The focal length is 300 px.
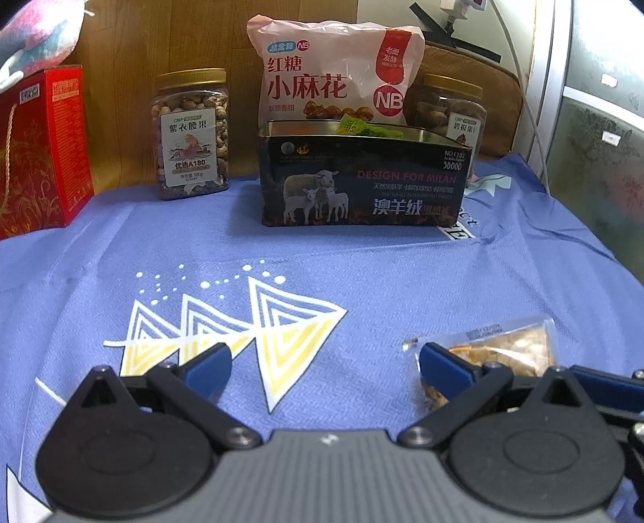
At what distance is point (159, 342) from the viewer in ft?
0.492

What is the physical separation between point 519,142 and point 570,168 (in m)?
0.133

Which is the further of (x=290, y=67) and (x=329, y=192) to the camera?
(x=290, y=67)

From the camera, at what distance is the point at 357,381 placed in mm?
146

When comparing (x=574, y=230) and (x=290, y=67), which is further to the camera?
(x=574, y=230)

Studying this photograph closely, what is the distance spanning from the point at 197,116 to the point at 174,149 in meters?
0.046

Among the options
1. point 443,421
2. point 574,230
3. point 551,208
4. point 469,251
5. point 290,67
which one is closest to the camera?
point 443,421

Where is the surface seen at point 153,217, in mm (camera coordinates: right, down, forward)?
(-182, -63, 269)

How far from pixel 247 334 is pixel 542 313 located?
21.8 cm

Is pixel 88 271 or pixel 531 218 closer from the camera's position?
pixel 88 271

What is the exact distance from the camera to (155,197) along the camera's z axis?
12.38 inches

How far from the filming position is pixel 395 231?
27.9cm

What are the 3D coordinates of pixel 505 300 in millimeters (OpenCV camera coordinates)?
(136, 18, 204)

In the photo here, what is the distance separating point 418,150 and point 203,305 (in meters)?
0.218

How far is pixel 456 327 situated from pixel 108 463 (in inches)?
7.51

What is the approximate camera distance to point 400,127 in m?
0.348

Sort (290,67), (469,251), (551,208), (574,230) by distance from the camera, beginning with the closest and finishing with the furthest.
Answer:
(469,251)
(290,67)
(574,230)
(551,208)

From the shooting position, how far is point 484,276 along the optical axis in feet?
0.740

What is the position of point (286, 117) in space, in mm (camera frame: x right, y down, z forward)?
(-53, -201, 335)

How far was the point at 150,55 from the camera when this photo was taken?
0.266 metres

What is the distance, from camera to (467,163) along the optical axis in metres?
0.260

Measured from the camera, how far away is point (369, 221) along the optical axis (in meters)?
0.283

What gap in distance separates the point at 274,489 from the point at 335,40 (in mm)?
409
